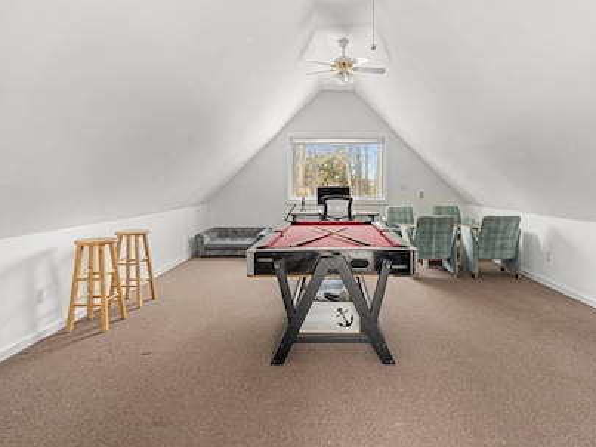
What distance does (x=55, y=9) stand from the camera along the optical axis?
1.71 metres

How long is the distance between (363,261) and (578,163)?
2.08 m

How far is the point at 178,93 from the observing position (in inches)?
123

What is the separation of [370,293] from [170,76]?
293 cm

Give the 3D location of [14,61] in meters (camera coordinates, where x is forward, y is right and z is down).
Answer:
(1.76, -1.23, -0.71)

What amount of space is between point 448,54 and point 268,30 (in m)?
1.63

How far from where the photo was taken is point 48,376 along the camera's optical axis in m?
2.61

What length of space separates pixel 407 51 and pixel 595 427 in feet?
11.1

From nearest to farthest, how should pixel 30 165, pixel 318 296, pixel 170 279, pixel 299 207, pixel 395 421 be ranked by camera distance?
1. pixel 395 421
2. pixel 30 165
3. pixel 318 296
4. pixel 170 279
5. pixel 299 207

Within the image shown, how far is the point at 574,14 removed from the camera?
1.92 meters

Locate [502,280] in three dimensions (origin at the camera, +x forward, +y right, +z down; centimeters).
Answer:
(474, 264, 72)

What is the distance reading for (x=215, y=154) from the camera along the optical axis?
5.01 meters

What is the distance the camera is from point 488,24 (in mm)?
2515

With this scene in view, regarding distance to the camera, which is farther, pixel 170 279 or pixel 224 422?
pixel 170 279

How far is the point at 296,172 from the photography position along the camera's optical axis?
7.55 m

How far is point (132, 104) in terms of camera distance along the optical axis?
9.01 ft

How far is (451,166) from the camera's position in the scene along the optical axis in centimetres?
559

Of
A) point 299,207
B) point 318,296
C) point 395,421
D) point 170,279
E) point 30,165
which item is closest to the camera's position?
point 395,421

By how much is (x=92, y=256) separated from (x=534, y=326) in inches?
150

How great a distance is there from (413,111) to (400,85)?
0.51 metres

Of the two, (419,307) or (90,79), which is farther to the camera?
(419,307)

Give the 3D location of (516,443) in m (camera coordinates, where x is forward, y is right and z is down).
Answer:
(1.77, 1.04, 1.03)

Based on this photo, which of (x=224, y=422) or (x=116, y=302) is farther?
(x=116, y=302)
